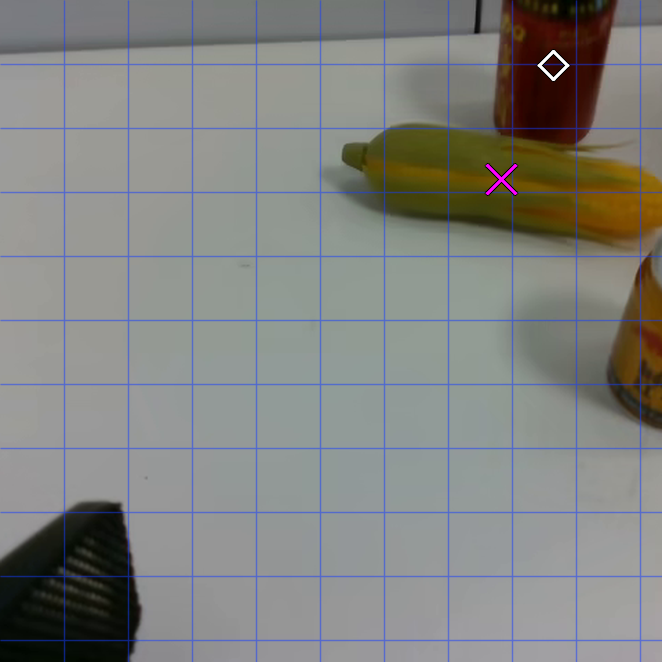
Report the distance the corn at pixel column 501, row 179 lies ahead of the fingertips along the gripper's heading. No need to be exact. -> 33cm or so.
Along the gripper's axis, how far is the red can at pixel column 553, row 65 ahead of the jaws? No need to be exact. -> Looks like 37cm.
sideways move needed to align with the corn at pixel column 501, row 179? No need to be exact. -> For the corn at pixel column 501, row 179: 7cm to the right.
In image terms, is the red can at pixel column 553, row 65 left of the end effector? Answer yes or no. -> no
